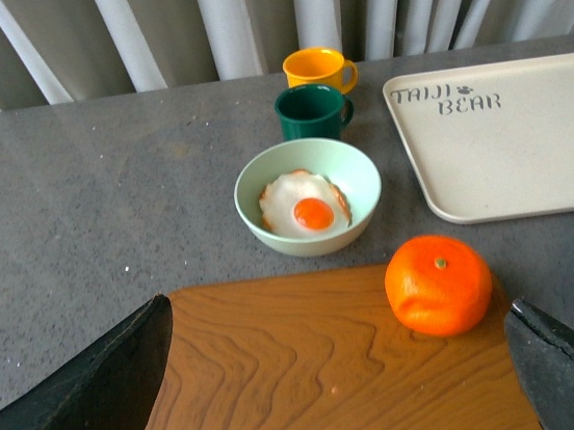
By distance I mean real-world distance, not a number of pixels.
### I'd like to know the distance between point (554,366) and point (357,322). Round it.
25 cm

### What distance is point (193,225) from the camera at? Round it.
43 cm

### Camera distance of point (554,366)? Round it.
8 cm

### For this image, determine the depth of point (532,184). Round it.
41 cm

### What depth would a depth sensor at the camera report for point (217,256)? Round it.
40 cm

